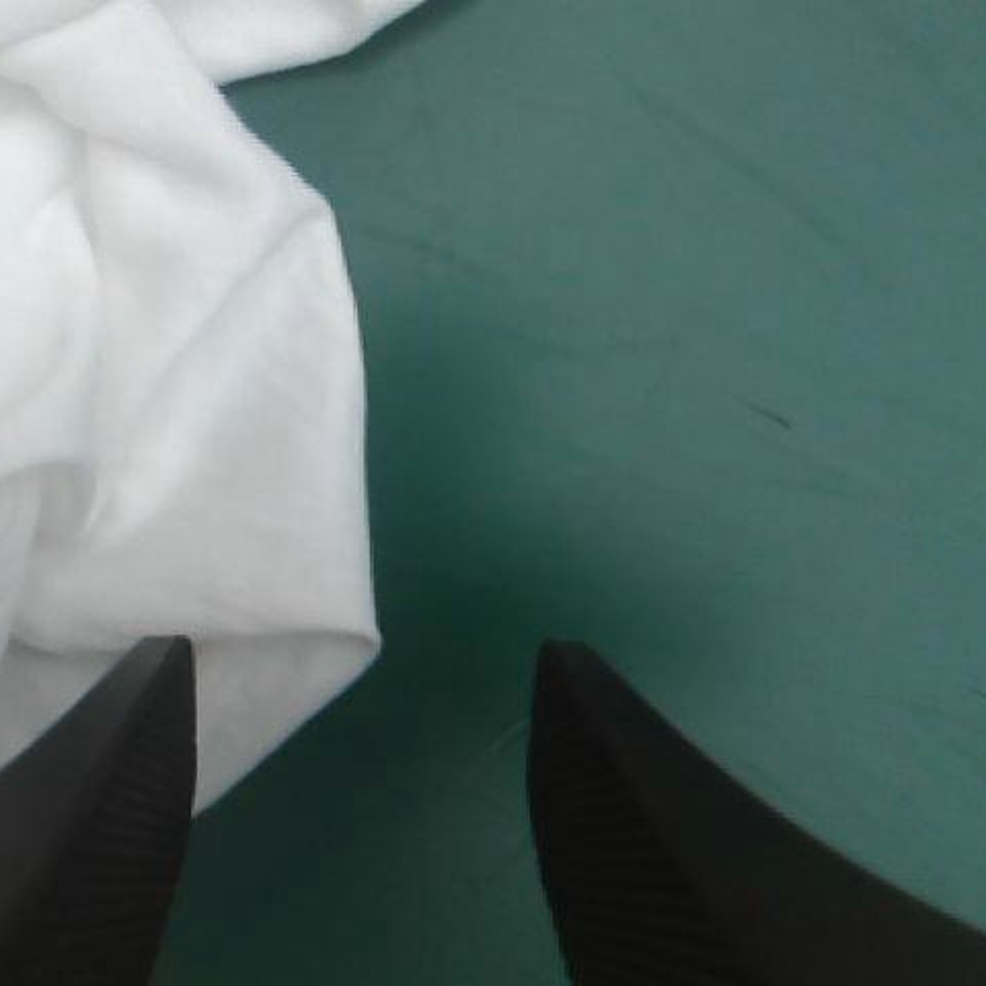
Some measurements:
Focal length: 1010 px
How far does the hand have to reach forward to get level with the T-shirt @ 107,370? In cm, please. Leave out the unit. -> 3.1
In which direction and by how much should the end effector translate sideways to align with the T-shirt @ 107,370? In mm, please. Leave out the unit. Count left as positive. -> +35
